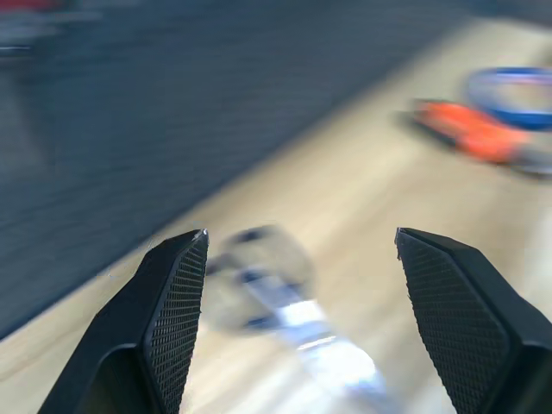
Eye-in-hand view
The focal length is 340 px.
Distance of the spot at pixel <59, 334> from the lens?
25.8 centimeters

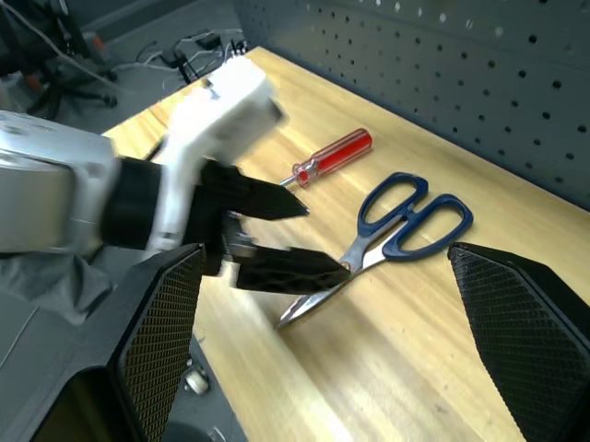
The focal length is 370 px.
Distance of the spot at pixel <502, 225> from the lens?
27.9 centimeters

